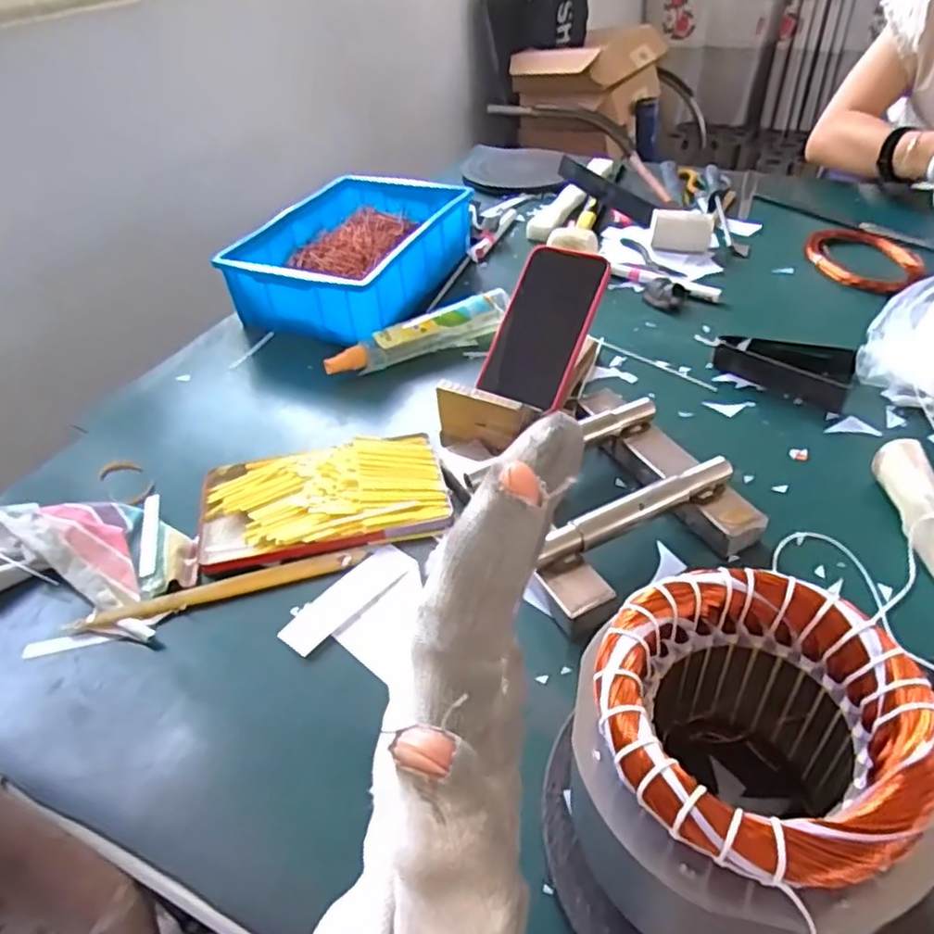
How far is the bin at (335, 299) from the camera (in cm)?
85.0
